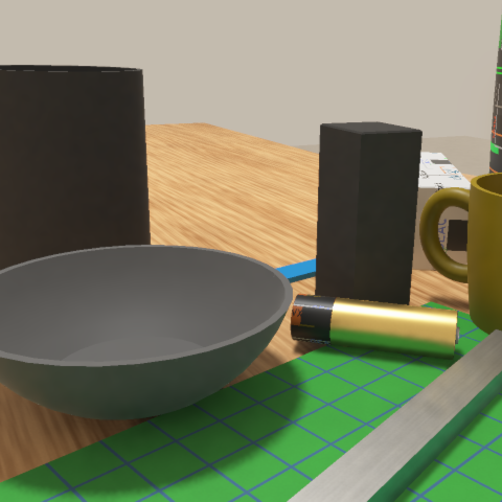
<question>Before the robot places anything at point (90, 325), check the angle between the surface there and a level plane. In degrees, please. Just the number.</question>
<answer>42</answer>
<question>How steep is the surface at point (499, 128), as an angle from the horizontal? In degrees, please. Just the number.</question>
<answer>88</answer>
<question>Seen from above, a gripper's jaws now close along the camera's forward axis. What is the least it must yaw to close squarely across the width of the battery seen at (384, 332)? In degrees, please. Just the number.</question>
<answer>18</answer>
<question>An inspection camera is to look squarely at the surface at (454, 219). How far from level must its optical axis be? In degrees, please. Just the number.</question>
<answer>0</answer>
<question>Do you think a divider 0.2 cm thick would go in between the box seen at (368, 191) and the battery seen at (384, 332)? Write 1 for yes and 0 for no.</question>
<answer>1</answer>
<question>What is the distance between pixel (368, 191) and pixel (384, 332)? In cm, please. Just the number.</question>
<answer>6.2</answer>
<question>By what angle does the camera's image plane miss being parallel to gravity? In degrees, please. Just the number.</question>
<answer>17</answer>
